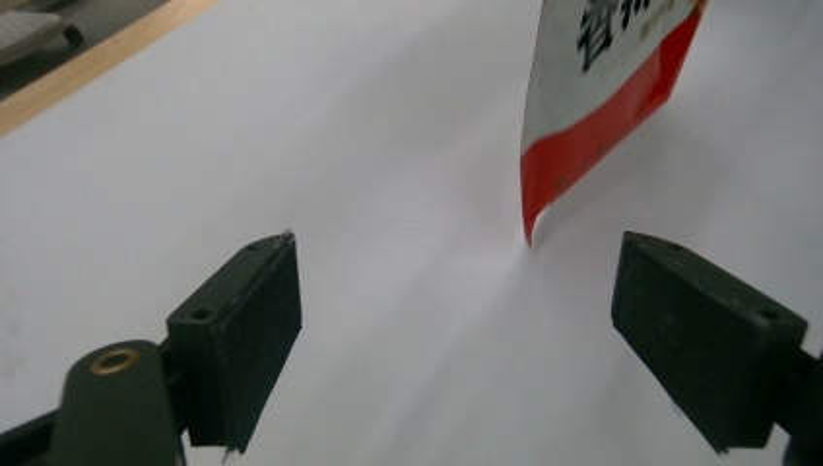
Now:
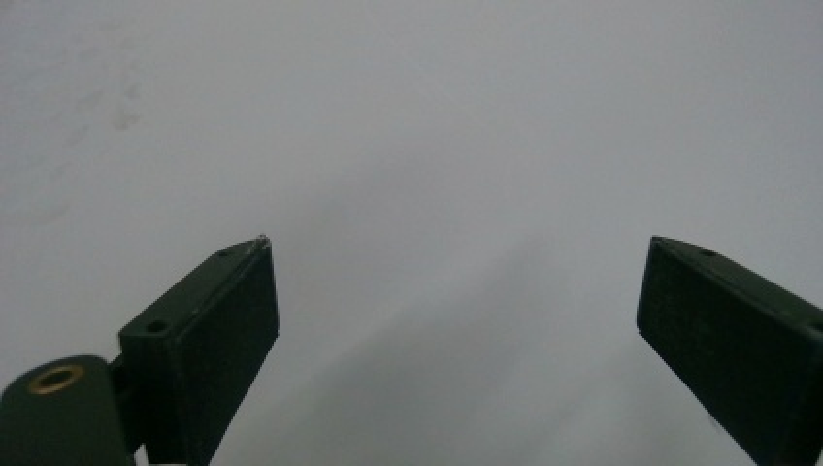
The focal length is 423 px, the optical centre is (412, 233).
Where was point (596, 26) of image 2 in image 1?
[442, 161]
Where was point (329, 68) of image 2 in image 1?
[204, 260]
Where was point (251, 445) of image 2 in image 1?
out of view
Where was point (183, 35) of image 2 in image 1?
[59, 244]
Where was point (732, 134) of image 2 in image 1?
[561, 268]
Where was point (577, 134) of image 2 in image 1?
[431, 296]
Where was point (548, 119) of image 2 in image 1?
[406, 283]
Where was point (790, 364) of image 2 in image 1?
on the gripper
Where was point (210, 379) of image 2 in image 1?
on the gripper
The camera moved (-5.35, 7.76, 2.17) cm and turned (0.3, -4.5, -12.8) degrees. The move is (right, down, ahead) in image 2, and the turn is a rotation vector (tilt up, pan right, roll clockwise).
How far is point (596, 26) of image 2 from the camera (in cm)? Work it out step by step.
In image 1: (442, 161)
Lens distortion: small
Corrected for the turn = (442, 161) rotated by (-0.3, 4.5, 12.8) degrees = (491, 175)
Parallax in y = 175 - 26 = 149 px
Pixels from centre = 175 - 233 = -58 px
Depth = (focal length * move down - pixels from centre * move ahead) / parallax = (423 * 7.76 - (-58) * 2.17) / 149 = (3282.48 - (-125.86)) / 149 = 3408.34 / 149 = 22.9 cm
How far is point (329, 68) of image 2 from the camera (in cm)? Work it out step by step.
In image 1: (204, 260)
Lens distortion: small
Corrected for the turn = (204, 260) rotated by (-0.3, 4.5, 12.8) degrees = (243, 220)
Parallax in y = 220 - 68 = 152 px
Pixels from centre = 220 - 233 = -13 px
Depth = (focal length * move down - pixels from centre * move ahead) / parallax = (423 * 7.76 - (-13) * 2.17) / 152 = (3282.48 - (-28.21)) / 152 = 3310.69 / 152 = 21.8 cm
